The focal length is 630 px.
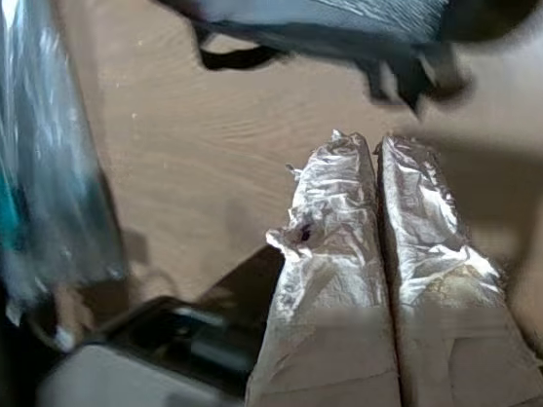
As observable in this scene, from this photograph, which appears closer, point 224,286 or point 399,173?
point 399,173

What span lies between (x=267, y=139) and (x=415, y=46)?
0.988 feet

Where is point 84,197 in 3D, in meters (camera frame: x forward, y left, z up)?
(0.808, 0.233, 0.007)

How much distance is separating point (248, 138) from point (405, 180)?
57.0cm

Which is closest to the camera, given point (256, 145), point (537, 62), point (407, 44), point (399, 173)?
point (399, 173)

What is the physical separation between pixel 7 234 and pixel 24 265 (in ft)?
0.152

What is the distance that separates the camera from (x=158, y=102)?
724 millimetres

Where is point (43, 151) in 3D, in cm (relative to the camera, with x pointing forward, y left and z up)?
(78.1, 27.5, 6.3)

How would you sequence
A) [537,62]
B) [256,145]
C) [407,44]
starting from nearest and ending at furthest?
[407,44] < [537,62] < [256,145]

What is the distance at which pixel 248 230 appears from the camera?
71.4cm

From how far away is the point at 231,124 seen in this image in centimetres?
67.9

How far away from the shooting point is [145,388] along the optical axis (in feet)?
1.555

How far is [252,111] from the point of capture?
0.659m

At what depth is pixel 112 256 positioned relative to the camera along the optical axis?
2.753 feet

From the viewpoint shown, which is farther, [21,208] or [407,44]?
[21,208]

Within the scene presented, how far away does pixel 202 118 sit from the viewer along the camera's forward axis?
0.698 m

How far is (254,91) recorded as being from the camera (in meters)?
0.648

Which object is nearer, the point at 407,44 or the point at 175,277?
the point at 407,44

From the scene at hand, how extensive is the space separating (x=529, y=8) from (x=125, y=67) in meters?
0.451

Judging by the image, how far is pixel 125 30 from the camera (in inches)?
28.22

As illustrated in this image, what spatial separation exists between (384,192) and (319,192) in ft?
0.039

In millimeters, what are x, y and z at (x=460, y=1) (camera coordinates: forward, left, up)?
(341, -105, 112)

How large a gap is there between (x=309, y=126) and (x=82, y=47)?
0.312m
